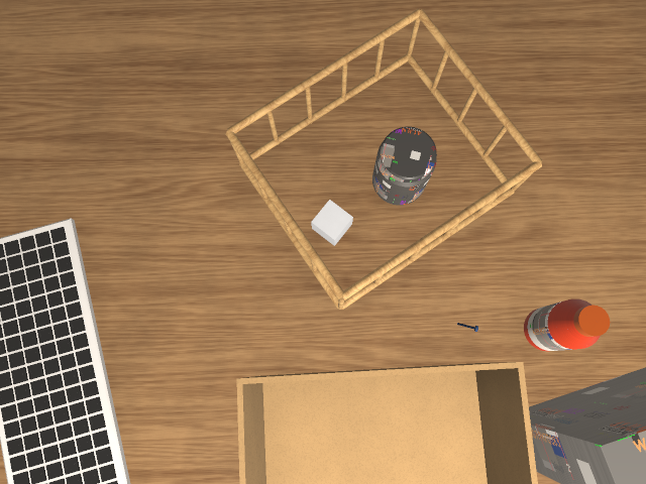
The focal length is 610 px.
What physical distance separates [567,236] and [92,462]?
618 mm

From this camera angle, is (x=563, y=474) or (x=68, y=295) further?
(x=68, y=295)

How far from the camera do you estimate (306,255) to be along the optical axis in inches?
29.01

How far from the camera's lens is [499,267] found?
74.2 cm

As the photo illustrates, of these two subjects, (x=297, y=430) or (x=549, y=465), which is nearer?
(x=549, y=465)

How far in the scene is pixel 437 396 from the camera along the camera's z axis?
0.709 meters

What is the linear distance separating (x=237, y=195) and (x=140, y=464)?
1.105 feet

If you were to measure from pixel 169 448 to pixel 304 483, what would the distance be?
161mm

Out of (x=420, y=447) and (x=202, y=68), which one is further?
(x=202, y=68)

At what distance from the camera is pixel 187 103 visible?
0.790m

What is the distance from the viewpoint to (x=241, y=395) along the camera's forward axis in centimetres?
55.0

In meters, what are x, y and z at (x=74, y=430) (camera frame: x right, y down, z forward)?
(-0.283, 0.214, 0.693)

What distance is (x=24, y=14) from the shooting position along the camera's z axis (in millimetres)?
818

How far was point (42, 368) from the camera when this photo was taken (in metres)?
0.710

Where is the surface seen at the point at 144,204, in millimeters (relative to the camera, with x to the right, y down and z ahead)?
(-223, -47, 763)

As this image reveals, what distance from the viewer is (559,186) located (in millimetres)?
762

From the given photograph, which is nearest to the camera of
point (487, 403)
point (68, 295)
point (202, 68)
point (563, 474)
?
point (563, 474)

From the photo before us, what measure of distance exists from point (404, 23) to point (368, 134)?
14.6 cm

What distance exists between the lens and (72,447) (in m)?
0.689

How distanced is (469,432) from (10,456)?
1.716 feet

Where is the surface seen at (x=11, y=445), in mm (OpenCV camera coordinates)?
(-352, 230, 691)

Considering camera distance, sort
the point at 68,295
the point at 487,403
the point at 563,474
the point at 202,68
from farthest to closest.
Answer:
the point at 202,68
the point at 68,295
the point at 487,403
the point at 563,474

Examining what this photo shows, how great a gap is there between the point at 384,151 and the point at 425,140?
0.154ft
